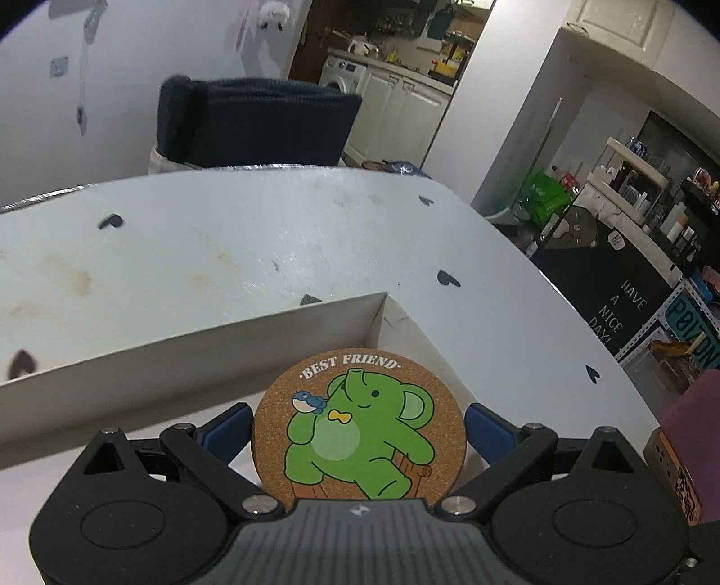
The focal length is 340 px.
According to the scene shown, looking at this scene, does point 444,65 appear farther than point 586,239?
Yes

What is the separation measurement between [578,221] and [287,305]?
1481mm

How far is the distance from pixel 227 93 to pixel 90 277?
388mm

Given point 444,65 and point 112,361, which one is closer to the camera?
point 112,361

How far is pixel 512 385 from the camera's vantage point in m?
0.268

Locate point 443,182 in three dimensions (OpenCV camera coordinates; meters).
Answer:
(0.461, -0.806, 1.687)

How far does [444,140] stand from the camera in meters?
1.587

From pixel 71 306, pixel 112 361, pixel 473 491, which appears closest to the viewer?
pixel 473 491

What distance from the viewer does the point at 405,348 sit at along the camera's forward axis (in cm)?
21.4

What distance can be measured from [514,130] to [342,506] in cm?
171.6

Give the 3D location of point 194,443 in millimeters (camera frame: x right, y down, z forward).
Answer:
(-46, 32, 82)

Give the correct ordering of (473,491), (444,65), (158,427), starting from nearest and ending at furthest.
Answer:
(473,491) → (158,427) → (444,65)

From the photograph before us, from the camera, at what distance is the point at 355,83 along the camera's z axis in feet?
6.645

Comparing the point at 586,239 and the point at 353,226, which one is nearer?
the point at 353,226

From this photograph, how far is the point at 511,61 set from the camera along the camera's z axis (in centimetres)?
109.8

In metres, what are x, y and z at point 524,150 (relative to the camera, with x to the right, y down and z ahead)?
(0.852, -0.918, 1.399)

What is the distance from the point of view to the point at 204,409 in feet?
0.567

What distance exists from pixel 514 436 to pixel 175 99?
0.573m

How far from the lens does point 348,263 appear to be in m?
0.309

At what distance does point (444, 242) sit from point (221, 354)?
319 mm

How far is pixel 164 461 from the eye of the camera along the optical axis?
8.1 centimetres

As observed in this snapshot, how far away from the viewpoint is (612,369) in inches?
13.61

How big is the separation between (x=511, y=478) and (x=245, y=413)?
9.8 cm
